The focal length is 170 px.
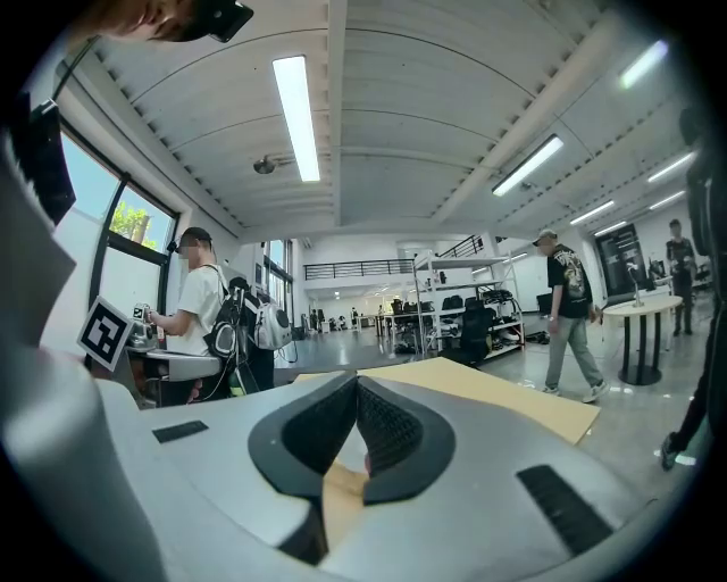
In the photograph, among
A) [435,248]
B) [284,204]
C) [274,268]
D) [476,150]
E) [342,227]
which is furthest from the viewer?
[435,248]

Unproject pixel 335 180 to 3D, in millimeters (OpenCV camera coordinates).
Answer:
(-305, -1313, 1838)

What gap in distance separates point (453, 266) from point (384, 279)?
88.82 inches

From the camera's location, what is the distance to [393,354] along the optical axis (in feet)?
9.936

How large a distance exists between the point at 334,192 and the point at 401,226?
148.8 centimetres

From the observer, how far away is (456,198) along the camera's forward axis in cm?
237.0

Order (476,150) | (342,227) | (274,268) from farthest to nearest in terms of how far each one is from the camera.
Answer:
(274,268)
(342,227)
(476,150)

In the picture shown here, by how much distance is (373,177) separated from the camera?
2.053 meters

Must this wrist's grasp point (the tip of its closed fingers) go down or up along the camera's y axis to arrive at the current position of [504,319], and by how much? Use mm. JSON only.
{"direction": "down", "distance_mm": 496}

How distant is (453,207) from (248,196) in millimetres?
3190

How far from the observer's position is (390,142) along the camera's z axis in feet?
4.958

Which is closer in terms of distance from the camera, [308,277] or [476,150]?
[476,150]

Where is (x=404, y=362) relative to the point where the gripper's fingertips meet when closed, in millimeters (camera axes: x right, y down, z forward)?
(690, 1073, 2428)

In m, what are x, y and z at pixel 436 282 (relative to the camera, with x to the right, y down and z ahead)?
(1.181, -0.120, 2.562)

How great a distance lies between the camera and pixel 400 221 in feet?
10.094

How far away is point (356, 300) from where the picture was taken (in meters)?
5.172

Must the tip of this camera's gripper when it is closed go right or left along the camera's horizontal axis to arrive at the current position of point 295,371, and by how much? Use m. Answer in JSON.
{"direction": "left", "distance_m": 1.043}

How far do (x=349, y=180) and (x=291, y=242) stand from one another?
3.235 meters

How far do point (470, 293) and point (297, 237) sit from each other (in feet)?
18.629

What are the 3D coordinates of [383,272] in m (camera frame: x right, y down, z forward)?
(0.651, -0.529, 5.021)

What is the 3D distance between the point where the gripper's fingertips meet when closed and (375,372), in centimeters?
103.8

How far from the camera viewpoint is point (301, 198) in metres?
2.305

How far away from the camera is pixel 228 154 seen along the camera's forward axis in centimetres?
127.7

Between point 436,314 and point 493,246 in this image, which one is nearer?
point 436,314

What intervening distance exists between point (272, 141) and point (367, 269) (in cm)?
393.1

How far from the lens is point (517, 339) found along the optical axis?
97.56 inches

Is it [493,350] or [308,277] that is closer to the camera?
[493,350]
